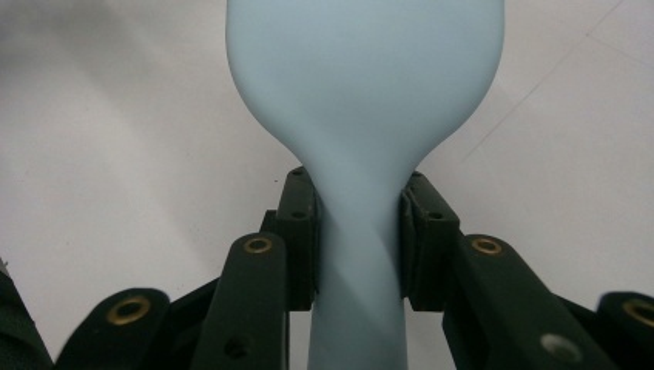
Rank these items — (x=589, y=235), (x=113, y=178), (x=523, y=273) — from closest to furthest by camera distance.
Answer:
(x=523, y=273)
(x=589, y=235)
(x=113, y=178)

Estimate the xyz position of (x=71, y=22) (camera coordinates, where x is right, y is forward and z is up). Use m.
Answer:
(-0.184, 0.241, 0.118)

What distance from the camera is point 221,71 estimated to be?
215 mm

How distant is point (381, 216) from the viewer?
8.2 cm

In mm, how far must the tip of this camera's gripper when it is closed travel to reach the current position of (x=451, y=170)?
91

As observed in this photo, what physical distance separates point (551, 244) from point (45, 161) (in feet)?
0.908

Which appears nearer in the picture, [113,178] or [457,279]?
[457,279]

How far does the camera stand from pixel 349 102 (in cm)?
6.8

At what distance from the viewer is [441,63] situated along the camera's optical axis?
6.5 cm

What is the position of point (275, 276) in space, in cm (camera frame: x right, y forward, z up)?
(-0.9, 6.1, -1.7)

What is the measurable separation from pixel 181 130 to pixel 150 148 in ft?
0.066

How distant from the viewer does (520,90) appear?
0.202 m

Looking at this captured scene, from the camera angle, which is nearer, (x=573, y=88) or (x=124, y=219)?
(x=124, y=219)

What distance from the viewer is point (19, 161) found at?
193mm

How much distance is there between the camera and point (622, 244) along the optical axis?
0.527ft

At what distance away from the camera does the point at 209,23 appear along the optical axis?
0.771 feet

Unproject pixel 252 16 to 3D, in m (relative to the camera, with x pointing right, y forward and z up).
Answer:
(-0.014, 0.064, 0.032)

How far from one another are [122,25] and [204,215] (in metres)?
0.166

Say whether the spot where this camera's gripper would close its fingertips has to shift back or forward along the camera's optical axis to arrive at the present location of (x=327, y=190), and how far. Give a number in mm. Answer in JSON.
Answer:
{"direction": "back", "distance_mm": 33}

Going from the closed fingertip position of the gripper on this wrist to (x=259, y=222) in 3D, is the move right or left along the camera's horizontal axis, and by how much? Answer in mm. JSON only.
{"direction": "left", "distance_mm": 43}

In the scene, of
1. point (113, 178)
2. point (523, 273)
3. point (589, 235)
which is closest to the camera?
point (523, 273)

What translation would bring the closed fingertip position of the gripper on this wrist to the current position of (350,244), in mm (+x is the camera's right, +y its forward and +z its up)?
(-3, -30, -8)

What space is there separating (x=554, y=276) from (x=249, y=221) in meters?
0.149

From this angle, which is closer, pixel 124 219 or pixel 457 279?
pixel 457 279

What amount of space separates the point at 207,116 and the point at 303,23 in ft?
0.505

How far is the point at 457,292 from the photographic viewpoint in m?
0.070

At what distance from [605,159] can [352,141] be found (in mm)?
181
